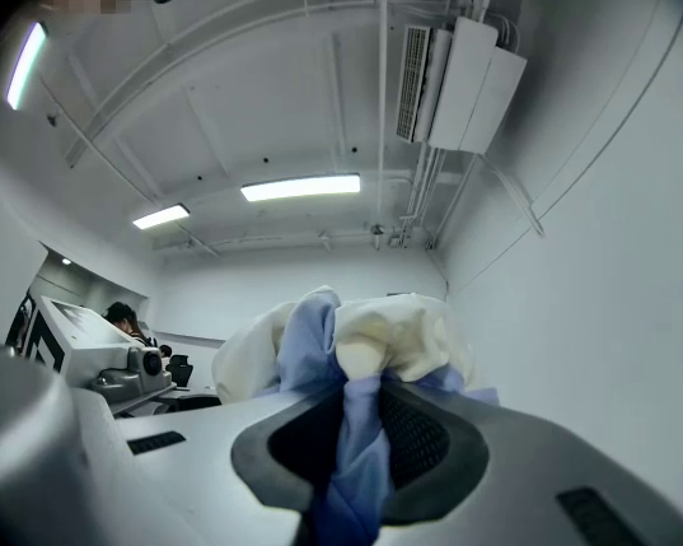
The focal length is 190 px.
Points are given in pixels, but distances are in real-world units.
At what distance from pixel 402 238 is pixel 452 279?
36.64 inches

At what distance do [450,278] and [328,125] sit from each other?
7.810 ft

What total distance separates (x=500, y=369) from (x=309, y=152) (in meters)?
2.922

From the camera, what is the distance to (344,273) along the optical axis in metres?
2.896

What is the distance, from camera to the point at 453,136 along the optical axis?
1.168 metres

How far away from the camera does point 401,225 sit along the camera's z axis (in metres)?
2.609

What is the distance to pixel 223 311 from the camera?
9.715ft

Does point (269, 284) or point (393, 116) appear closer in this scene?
point (393, 116)

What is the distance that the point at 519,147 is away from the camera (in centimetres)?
97.9

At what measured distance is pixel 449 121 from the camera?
1.070 m

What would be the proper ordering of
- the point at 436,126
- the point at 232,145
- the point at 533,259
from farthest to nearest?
1. the point at 232,145
2. the point at 436,126
3. the point at 533,259

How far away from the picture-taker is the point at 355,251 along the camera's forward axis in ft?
9.885

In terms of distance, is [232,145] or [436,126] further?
[232,145]

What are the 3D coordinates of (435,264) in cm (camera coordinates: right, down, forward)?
(143.7, -15.0, 273.1)

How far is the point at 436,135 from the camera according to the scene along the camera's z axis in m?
1.198

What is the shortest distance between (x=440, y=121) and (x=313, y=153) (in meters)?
1.387

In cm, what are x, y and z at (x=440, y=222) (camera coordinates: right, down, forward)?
(139.5, -74.7, 248.4)

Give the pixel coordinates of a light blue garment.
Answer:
(346, 490)
